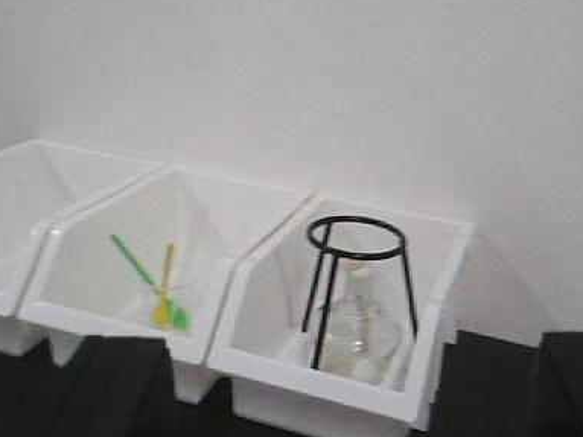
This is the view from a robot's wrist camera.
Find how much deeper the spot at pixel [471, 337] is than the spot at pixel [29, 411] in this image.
24.3 inches.

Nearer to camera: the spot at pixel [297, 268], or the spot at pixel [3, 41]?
The spot at pixel [297, 268].

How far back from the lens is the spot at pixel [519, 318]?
27.7 inches.

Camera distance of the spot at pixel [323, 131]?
28.0 inches.

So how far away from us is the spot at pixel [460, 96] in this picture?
25.7 inches.

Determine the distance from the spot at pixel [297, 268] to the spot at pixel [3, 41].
15.8 inches.

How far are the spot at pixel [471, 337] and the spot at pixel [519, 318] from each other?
1.9 inches.

